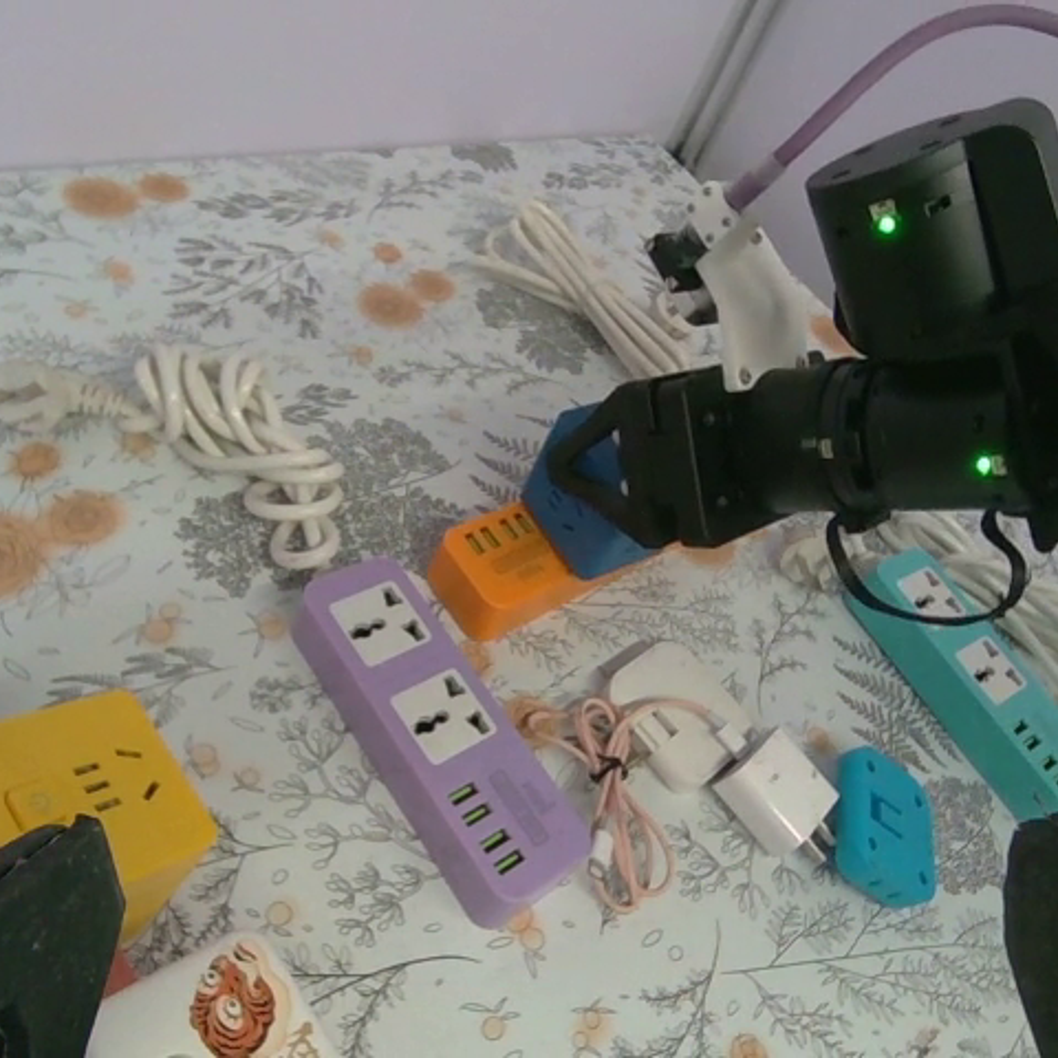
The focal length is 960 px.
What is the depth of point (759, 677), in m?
0.51
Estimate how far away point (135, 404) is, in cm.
46.1
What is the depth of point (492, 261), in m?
0.63
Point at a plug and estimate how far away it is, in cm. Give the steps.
Position in the image: (776, 792)
Opposite edges: (739, 754), (815, 835)
Size in pixels = √((815 − 739)² + (835 − 754)²) = 111 px
Physical size ≈ 4.7 cm
Distance = focal length × physical size ÷ size in pixels = 960 × 4.7 ÷ 111 = 40.6 cm
